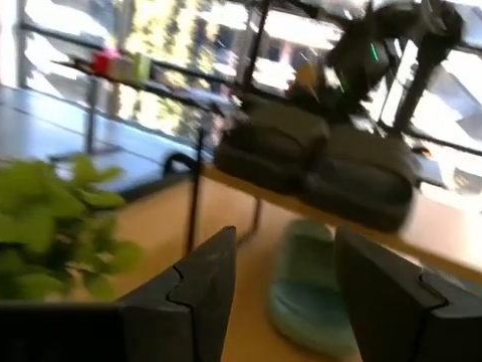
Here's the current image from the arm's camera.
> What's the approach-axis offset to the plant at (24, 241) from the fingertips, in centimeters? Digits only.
5.5
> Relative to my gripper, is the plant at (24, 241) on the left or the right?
left
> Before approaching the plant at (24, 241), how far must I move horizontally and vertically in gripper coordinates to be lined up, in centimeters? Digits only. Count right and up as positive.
-13.5, -3.3
